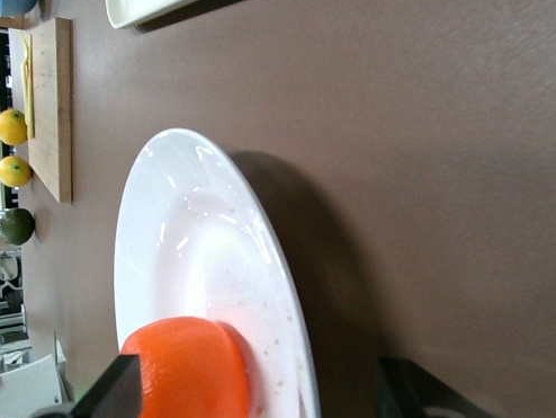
Between the spot at (386, 308) and the spot at (61, 417), what's closest to the camera? Reply in plain English.
Answer: It looks like the spot at (61, 417) is nearer.
Given the spot at (89, 258) and the spot at (465, 304), return the one farther from the camera. Reply in plain English.
Answer: The spot at (89, 258), I'd say.
Which is farther out, the spot at (235, 196) or the spot at (541, 368)? Reply in plain English.
Answer: The farther one is the spot at (235, 196).
What depth would a depth sensor at the camera report for the spot at (344, 165)? Reply in plain English.
Answer: The camera is 0.165 meters from the spot at (344, 165).
